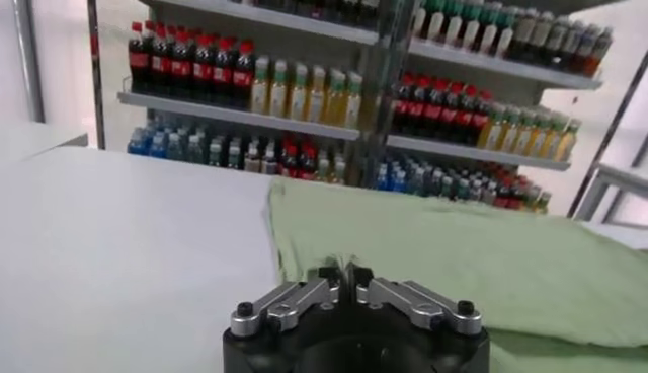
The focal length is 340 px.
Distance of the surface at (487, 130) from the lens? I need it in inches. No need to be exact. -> 56 inches.
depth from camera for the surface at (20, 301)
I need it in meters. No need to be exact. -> 0.23 meters.
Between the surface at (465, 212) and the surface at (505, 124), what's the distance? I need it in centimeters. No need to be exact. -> 108 centimeters.
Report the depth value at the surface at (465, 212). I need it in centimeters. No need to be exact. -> 53 centimeters.
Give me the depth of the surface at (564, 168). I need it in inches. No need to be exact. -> 59 inches.
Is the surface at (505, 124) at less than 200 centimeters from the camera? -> Yes.
